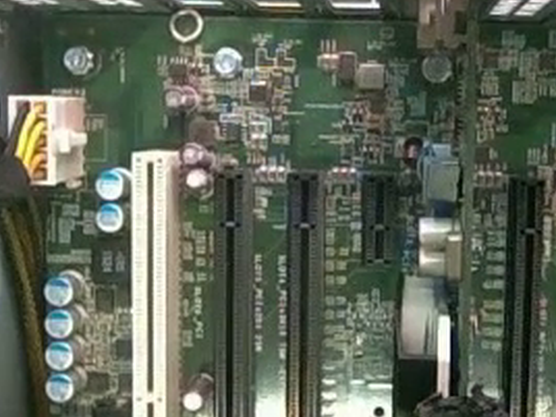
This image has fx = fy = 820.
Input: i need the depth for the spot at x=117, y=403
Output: around 24.7 cm
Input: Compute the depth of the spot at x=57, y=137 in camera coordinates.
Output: around 22.2 cm
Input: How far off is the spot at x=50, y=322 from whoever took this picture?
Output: around 23.9 cm
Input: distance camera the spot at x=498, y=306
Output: around 22.6 cm
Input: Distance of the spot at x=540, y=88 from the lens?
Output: around 21.9 cm
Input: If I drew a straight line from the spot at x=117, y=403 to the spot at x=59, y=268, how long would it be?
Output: around 4.2 cm
